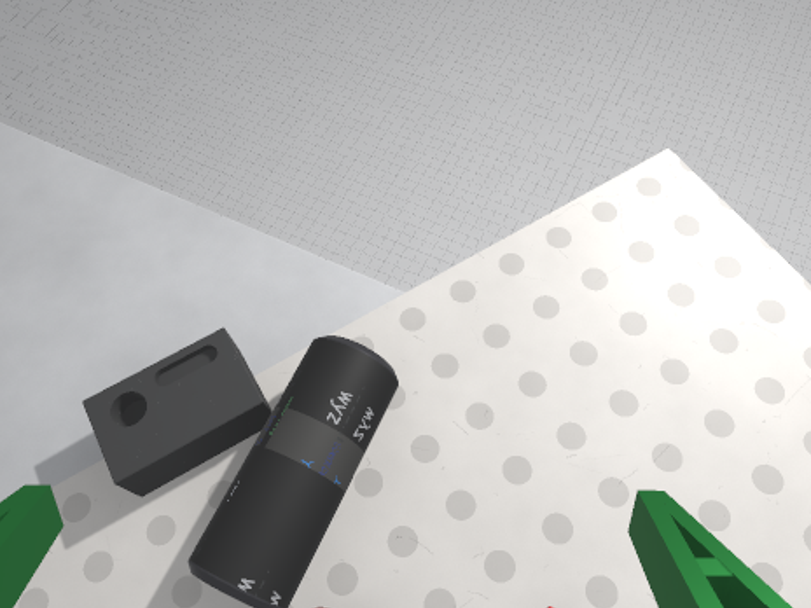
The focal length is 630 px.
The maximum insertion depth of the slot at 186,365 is 0.2 inches.
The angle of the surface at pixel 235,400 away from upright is 90°.
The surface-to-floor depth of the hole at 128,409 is 0.5 inches.
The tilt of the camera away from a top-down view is 29°.
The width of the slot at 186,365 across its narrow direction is 0.4 inches.
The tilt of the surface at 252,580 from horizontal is 27°.
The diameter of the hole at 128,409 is 0.8 inches.
